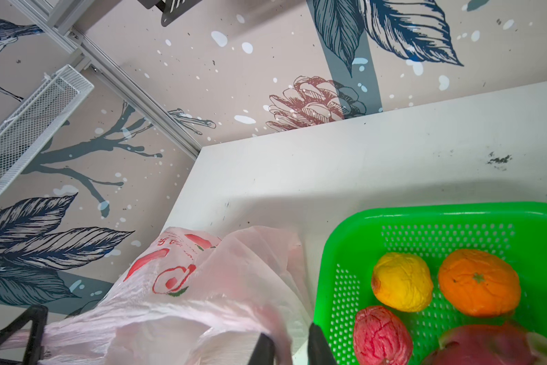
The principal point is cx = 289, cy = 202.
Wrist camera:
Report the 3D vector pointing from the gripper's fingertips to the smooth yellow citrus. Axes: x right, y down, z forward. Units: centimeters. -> 12.9, 3.5, 17.6
